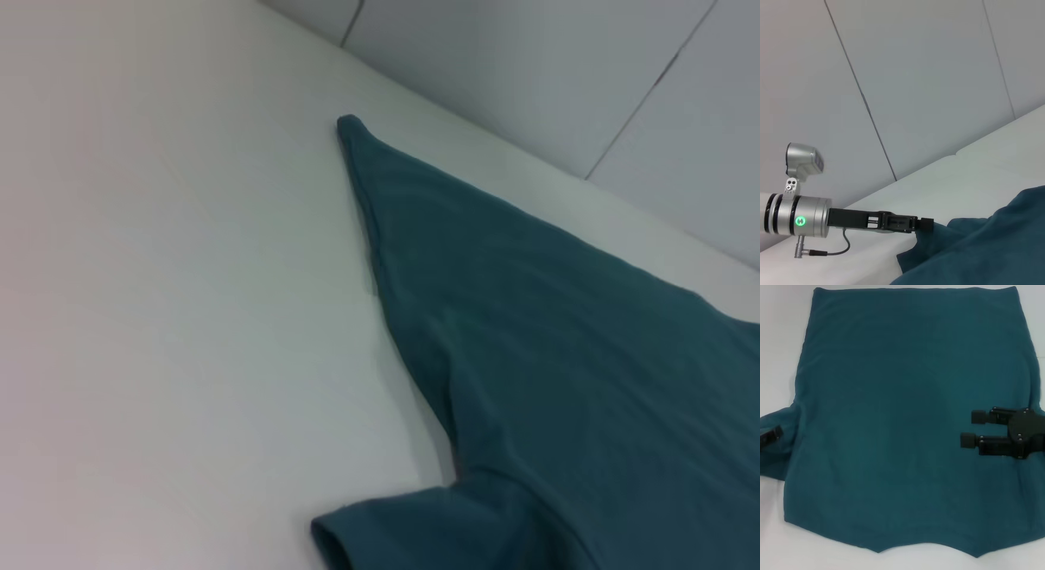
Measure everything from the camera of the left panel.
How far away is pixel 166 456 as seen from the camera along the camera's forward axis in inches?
8.97

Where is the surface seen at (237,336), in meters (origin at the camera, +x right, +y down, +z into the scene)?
(-0.055, 0.019, 0.298)

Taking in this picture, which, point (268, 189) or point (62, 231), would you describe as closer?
point (62, 231)

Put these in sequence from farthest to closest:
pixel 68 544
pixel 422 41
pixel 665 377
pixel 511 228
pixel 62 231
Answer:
pixel 422 41 > pixel 511 228 > pixel 665 377 > pixel 62 231 > pixel 68 544

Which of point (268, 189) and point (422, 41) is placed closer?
point (268, 189)

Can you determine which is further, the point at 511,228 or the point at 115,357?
the point at 511,228

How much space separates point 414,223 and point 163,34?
262mm

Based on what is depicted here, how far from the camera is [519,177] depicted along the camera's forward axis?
833 mm

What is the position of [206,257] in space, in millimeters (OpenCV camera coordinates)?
(-77, -15, 337)

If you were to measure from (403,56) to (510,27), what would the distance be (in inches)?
5.37

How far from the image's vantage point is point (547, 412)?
37.7 centimetres

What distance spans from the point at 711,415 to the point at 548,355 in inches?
5.82

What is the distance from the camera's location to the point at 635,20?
91.7cm

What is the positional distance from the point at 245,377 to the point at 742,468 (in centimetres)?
33.8

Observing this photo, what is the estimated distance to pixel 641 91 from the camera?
0.968 meters

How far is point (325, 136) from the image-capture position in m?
0.585

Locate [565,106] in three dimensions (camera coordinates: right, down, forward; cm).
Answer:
(25.7, -24.4, 96.5)

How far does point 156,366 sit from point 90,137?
0.566 feet

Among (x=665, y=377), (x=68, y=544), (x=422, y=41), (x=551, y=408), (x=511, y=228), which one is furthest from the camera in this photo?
(x=422, y=41)

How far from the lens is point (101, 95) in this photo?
16.80 inches

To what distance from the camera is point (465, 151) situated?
0.800 meters

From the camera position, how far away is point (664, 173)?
1040mm

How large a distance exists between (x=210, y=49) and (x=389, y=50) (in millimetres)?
339
